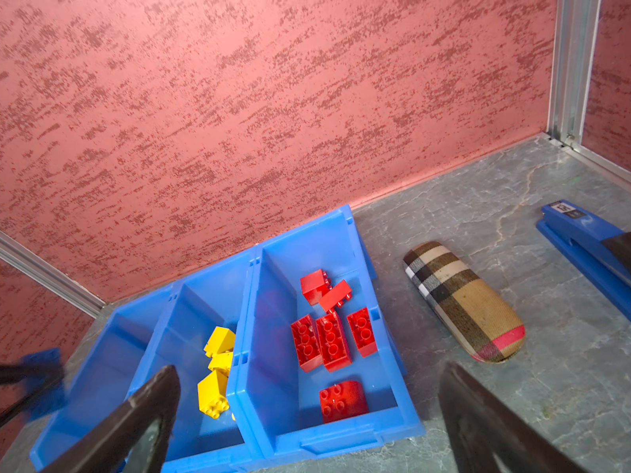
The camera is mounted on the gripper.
Find the distance between the surface at column 389, row 431 and the camera.
1. 236 mm 2. 95 mm 3. 150 mm 4. 372 mm
Answer: 1
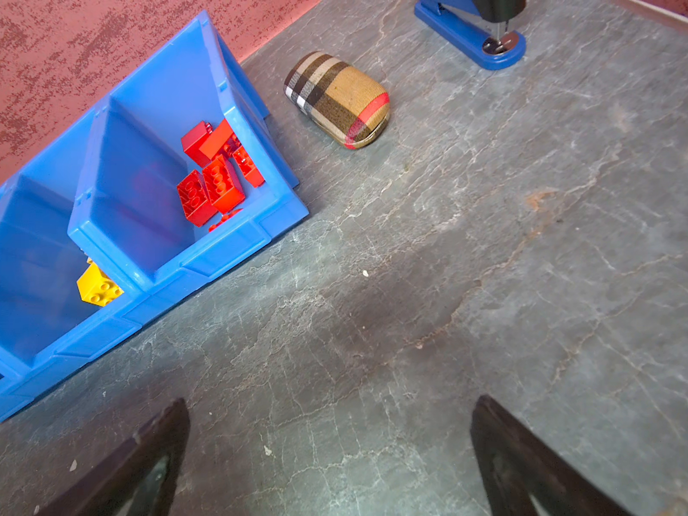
Find the distance between the surface at column 639, row 137 and the camera.
1. 128 mm 2. 200 mm 3. 313 mm 4. 488 mm
Answer: 2
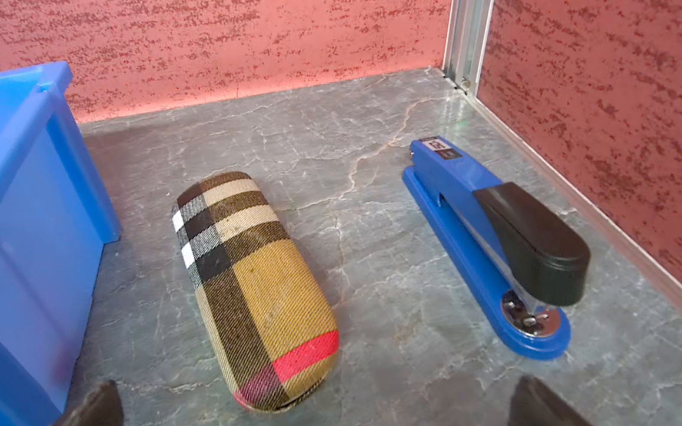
Find the distance between the surface at column 316, row 25 and the camera.
1. 433 mm 2. 639 mm
Answer: 1
